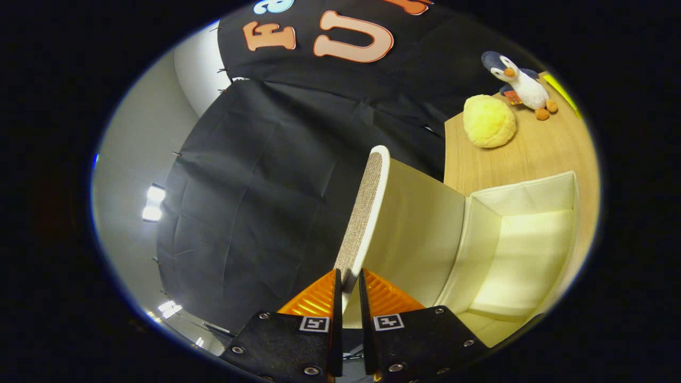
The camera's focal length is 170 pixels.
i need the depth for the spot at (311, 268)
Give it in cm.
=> 79 cm
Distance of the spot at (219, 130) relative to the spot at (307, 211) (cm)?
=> 78 cm
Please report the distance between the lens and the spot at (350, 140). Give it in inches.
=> 34 in
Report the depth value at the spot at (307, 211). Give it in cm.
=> 81 cm
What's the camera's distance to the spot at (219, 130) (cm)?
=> 76 cm
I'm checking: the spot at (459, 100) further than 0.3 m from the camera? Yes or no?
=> Yes
